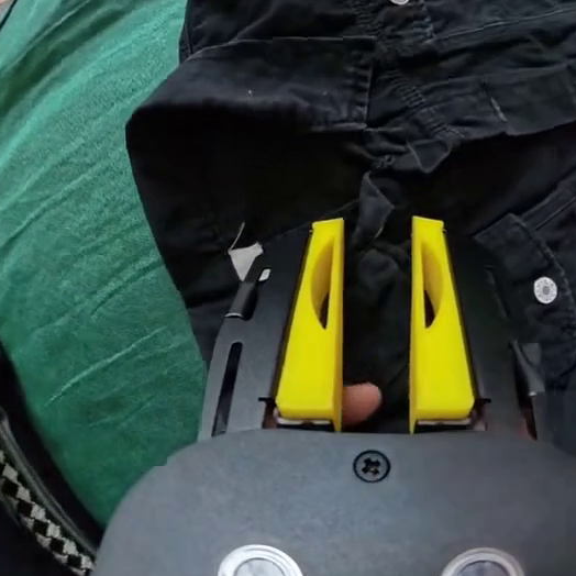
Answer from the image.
Query: Give me the range from the camera to the point at <283, 200>. Report lengths in inches.
Result: 8.4
Query: What's the camera depth reading for the point at <124, 250>, in inches?
Result: 9.9
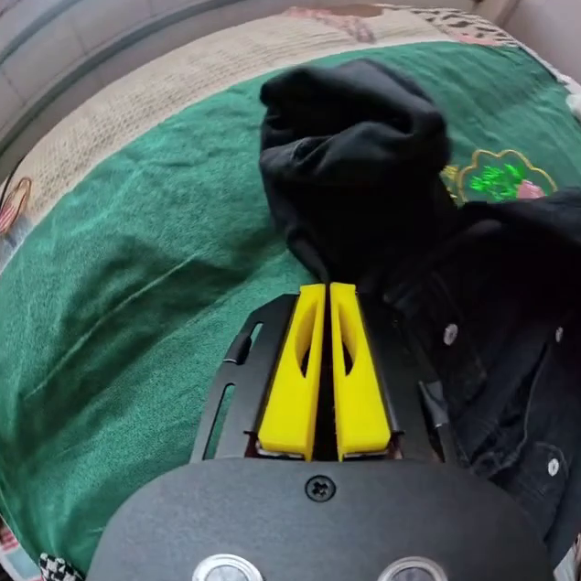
Query: Give me the range from the camera to the point at <461, 147>. Report lengths in inches.
Result: 11.1
Query: What's the camera depth reading for the point at <184, 267>, in inches?
Result: 9.3
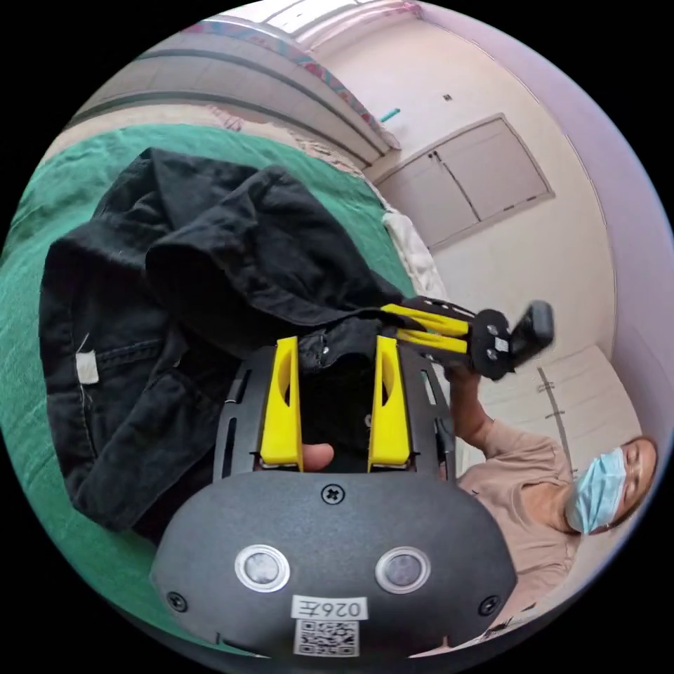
Query: Give me the range from the camera to the point at <182, 345>. Report lengths in inches.
Result: 6.0
Query: What's the camera depth reading for the point at <416, 208>, in inches?
Result: 83.0
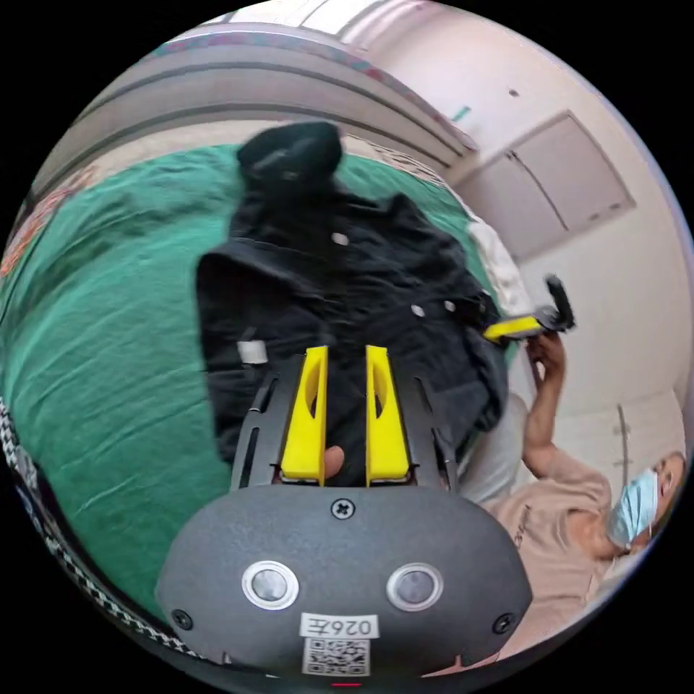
Query: Give me the range from the camera to the point at <279, 346>. Report lengths in inches.
Result: 9.7
Query: What's the camera depth reading for the point at <463, 340>, in inches?
Result: 18.5
